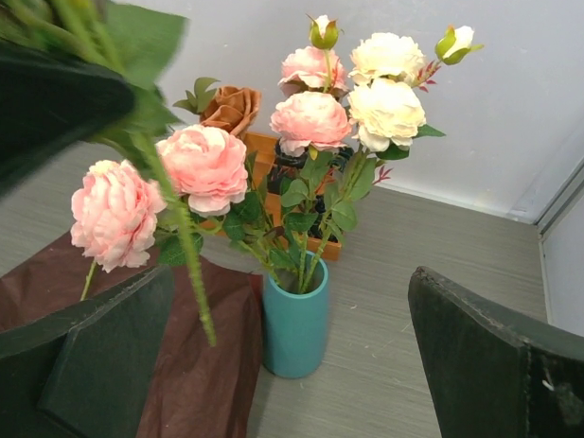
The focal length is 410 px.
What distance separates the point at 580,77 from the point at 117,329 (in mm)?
786

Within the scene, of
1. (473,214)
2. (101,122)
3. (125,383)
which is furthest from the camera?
(473,214)

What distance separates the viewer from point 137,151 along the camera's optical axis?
15.1cm

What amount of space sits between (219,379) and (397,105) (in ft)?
1.406

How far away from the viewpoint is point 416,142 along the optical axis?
823mm

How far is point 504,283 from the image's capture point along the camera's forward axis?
2.439ft

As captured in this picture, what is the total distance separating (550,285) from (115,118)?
2.725 feet

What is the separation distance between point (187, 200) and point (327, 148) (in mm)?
145

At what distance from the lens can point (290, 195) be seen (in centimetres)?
42.6

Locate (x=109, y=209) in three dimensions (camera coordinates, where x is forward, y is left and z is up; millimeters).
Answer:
(279, 124, 6)

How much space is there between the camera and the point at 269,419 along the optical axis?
568 mm

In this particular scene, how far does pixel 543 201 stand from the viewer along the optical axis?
2.672ft

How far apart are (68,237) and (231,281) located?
12.81 inches

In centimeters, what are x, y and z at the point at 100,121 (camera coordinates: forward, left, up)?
(13.1, 6.1, 3.1)

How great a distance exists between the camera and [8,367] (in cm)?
6.5

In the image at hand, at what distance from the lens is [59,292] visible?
679 mm

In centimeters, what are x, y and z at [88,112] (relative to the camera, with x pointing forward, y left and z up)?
(12.7, 6.3, 3.3)

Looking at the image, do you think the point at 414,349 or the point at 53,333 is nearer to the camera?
the point at 53,333

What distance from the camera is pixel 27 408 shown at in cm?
7.0

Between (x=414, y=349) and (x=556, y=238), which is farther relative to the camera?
(x=556, y=238)

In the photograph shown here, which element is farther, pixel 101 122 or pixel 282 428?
pixel 282 428

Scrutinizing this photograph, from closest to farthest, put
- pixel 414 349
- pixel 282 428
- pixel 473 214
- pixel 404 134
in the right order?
pixel 404 134
pixel 282 428
pixel 414 349
pixel 473 214

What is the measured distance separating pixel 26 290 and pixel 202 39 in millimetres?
554
